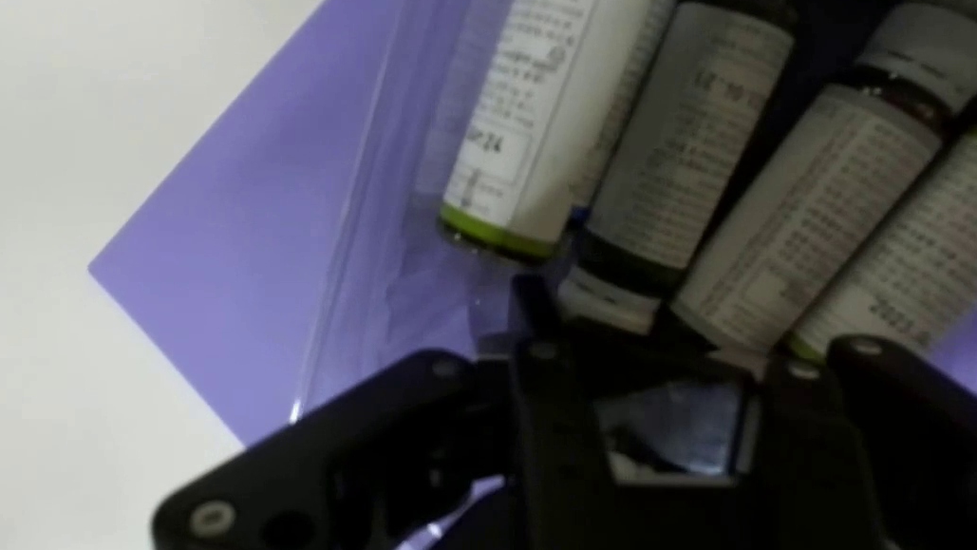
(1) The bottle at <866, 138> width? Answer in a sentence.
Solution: To grasp the bottle at <866, 138>, the gripper must open about 2.4 cm.
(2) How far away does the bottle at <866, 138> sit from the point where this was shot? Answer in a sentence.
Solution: The camera sees the bottle at <866, 138> at a depth of 13.2 cm.
